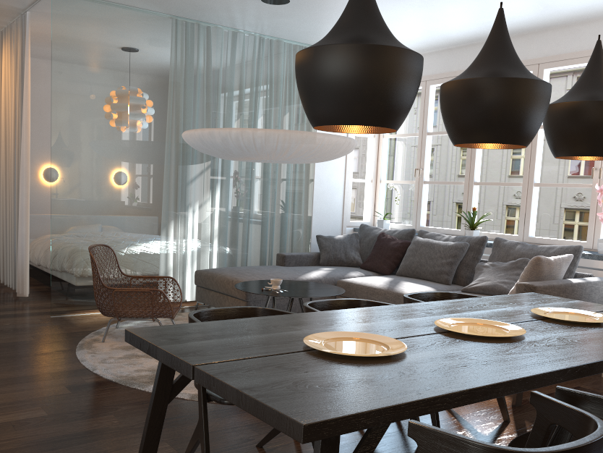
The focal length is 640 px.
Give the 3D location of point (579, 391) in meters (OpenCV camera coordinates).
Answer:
(0.80, 0.47, 1.83)

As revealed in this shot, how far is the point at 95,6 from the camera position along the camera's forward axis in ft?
18.6

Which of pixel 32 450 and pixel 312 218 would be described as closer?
pixel 32 450

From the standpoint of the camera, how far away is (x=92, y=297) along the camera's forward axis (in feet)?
19.0

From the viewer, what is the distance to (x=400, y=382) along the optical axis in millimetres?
1797

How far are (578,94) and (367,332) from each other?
1.42 meters

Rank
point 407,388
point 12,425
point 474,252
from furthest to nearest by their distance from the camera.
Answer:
point 474,252 > point 12,425 > point 407,388

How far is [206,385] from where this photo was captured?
5.88 feet

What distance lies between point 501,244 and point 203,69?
3.25 metres

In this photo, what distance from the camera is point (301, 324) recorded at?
2527 millimetres

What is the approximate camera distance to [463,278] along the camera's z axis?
5.79m

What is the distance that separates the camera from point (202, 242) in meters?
6.44

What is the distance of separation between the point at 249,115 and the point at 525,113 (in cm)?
457

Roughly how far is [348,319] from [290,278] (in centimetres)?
309

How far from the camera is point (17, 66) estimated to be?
6380mm

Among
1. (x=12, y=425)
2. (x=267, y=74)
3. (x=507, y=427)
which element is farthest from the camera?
(x=267, y=74)

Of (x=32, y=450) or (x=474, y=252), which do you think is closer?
(x=32, y=450)

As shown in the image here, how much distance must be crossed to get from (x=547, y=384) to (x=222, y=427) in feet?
5.71

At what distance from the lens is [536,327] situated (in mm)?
2712

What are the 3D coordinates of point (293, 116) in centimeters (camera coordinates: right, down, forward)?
(-9, -118, 699)

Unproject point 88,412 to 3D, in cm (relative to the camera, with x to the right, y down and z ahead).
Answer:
(-112, 98, 329)

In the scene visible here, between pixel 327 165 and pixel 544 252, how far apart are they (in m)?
2.80

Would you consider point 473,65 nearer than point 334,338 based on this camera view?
No
